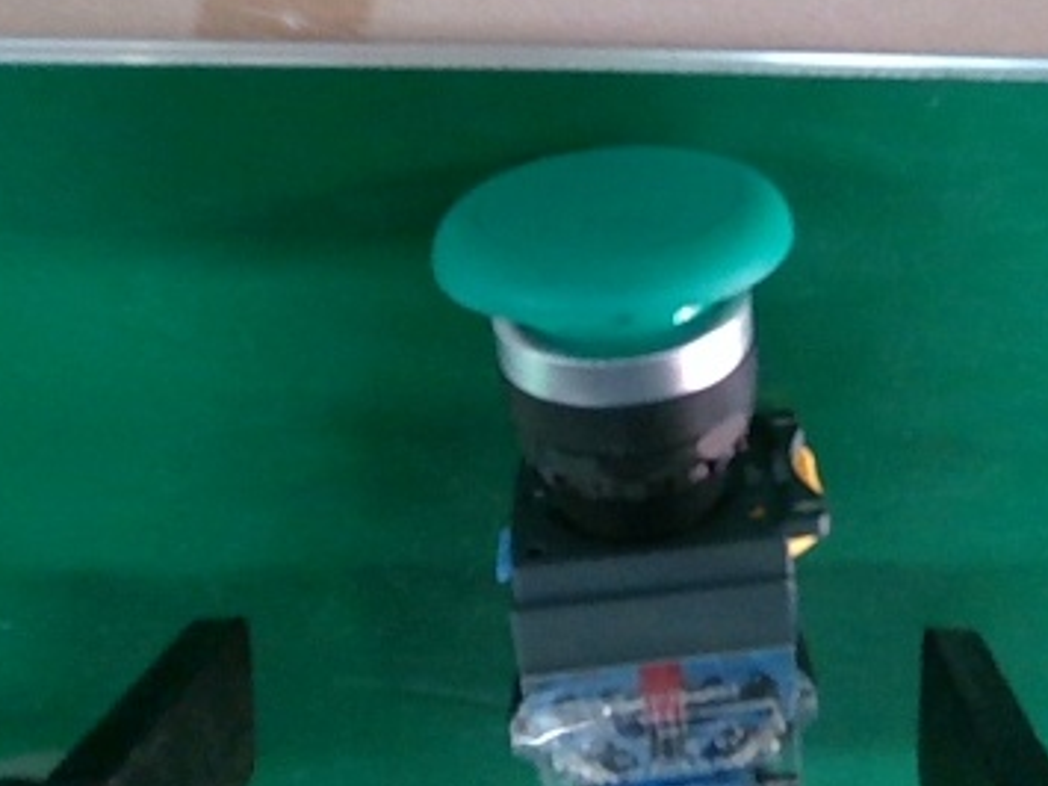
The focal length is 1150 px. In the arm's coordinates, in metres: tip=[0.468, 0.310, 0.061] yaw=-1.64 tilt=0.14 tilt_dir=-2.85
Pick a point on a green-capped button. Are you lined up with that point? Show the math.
Green-capped button: at (600, 249)
Spot straight below the gripper: (596, 657)
Error right in the image ≈ 0.002 m
Error up in the image ≈ 0.066 m
Image right, in the arm's axes = (cos(yaw), sin(yaw)) = (cos(-1.64), sin(-1.64)) = (-0.069, -0.998)
Image up, in the arm's axes = (-sin(yaw), cos(yaw)) = (0.998, -0.069)
Move = error right × image right + error up × image up = 0.002 × (-0.069, -0.998) + 0.066 × (0.998, -0.069) = (0.066, -0.007) m
Target = tip + move = (0.468, 0.310) + (0.066, -0.007) = (0.534, 0.303) m
Length of the move = √(0.066² + (-0.007)²) = 0.066 m
Lined up (within 0.02 m)? 0.066 ≥ 0.02, so no
